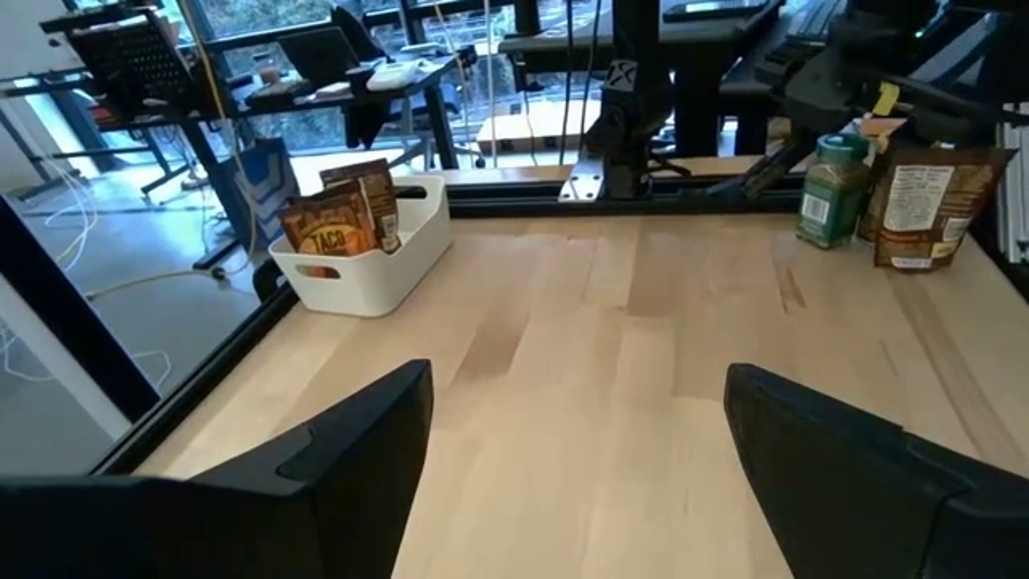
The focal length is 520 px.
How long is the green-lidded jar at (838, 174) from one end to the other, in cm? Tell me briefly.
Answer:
Around 11.0 cm, longest side.
